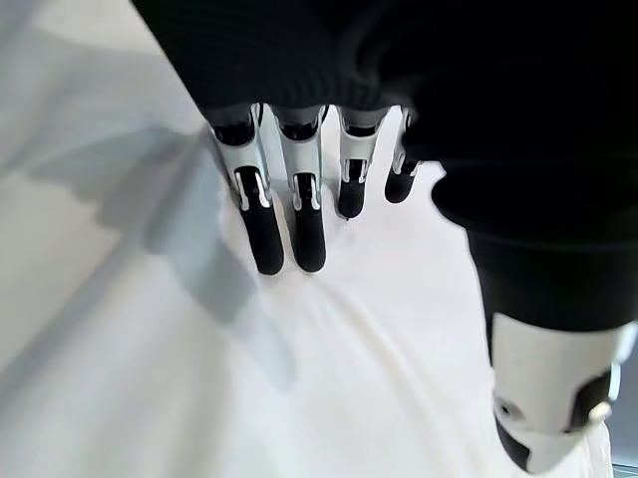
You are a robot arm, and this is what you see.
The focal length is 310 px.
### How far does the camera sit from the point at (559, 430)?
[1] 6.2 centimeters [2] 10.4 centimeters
1

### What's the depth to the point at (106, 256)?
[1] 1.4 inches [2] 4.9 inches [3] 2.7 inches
2

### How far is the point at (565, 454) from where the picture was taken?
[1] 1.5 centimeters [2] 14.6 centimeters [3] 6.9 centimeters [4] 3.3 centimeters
3

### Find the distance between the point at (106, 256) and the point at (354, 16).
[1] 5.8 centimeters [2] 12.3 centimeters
2

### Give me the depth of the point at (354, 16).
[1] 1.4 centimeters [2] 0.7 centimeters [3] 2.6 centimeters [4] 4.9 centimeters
4

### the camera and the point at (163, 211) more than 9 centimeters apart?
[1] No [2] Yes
2

